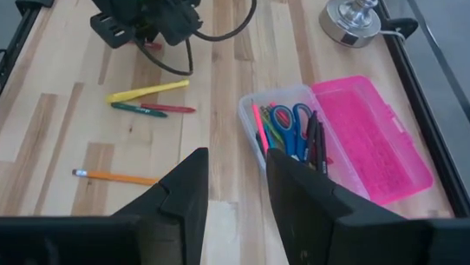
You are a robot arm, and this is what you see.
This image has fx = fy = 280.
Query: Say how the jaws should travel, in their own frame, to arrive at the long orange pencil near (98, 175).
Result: Left by 16.6 cm, down by 16.2 cm and forward by 23.4 cm
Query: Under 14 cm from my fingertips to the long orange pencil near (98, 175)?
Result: No
